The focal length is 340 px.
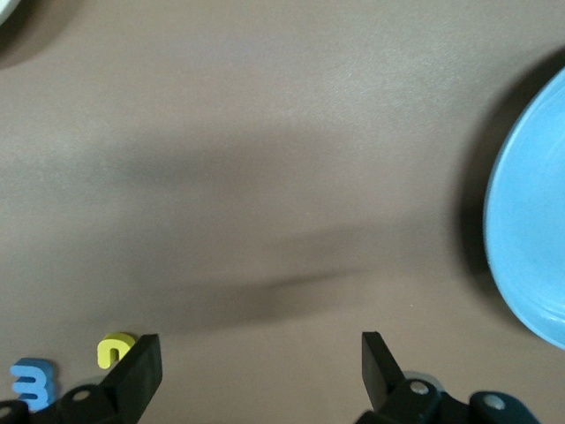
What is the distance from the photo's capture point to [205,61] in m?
0.19

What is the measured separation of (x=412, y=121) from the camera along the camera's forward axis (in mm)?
198

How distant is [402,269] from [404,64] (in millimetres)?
124

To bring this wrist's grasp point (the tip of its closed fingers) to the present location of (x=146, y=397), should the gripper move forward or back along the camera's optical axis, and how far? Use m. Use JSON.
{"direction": "back", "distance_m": 0.031}

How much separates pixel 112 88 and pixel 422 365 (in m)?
0.27

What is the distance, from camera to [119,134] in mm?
201

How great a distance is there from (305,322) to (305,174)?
0.10 meters

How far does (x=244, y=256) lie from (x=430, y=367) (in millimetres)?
152

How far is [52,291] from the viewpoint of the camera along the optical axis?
22.7 centimetres

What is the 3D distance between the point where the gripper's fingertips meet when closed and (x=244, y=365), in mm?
90

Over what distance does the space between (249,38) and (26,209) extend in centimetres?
17.3

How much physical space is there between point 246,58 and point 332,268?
0.14 m

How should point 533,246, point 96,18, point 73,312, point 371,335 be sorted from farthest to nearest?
point 73,312 → point 533,246 → point 96,18 → point 371,335

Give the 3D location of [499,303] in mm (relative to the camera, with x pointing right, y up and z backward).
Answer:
(142, -60, -225)

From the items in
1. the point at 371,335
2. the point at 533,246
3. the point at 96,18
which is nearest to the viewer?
the point at 371,335

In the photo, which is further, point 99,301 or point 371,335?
point 99,301

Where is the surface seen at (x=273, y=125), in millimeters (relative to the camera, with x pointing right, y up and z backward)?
(-7, 51, -200)

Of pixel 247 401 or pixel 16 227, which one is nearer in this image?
pixel 16 227

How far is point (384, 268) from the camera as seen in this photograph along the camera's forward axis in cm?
22.0

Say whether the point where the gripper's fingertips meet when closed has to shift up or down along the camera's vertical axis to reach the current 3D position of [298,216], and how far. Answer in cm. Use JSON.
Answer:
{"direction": "up", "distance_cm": 5.8}

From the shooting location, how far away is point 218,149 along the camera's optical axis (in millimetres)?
203

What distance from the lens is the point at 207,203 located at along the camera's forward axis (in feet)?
0.69

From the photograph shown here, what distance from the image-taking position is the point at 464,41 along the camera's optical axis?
7.39 inches

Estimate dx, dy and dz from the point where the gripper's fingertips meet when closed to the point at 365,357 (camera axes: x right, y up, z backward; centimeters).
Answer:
(4.4, 0.1, 2.4)

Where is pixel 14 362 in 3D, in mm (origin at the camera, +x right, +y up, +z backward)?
(-192, -106, -241)

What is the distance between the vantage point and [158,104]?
0.20 m

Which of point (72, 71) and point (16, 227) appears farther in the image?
point (16, 227)
